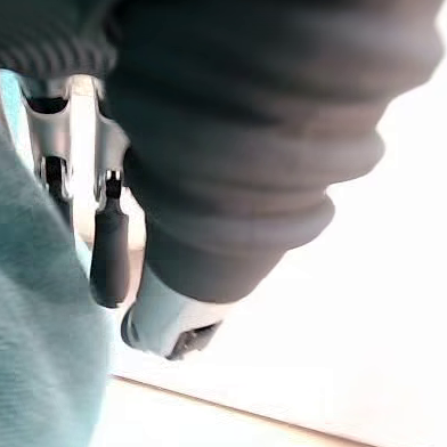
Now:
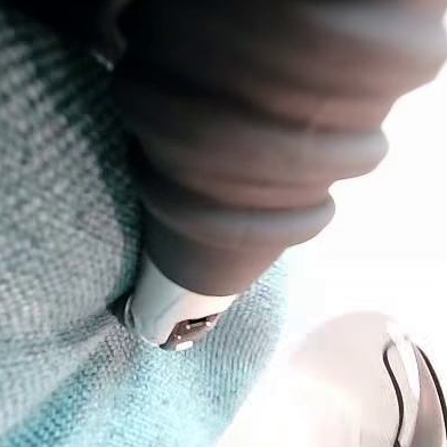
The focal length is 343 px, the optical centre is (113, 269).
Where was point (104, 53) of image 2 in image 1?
moved
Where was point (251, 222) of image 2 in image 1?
moved
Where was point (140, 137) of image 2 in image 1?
on the gripper
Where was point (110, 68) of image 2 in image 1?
moved
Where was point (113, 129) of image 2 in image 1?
moved
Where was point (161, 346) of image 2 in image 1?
on the gripper
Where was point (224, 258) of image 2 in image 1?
moved
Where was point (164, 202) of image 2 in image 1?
on the gripper
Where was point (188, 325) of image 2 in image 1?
on the gripper
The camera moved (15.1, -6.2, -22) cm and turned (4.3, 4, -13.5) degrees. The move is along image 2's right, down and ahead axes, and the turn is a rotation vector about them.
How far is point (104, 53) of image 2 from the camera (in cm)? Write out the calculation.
In image 1: it moved, so can't triangulate
Estimated depth ≈ 6.1 cm
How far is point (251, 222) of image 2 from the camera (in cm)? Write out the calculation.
In image 1: it moved, so can't triangulate
Estimated depth ≈ 6.5 cm
